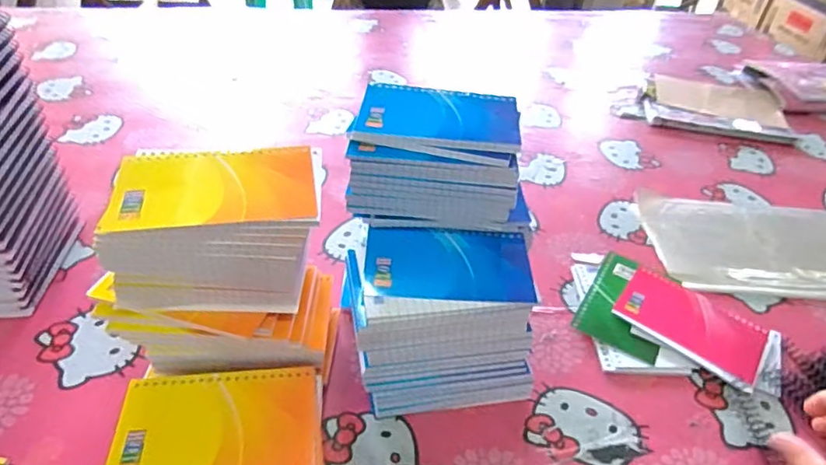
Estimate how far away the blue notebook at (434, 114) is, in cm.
45.2
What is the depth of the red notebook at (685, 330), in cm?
52.5
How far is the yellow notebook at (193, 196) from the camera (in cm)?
37.1
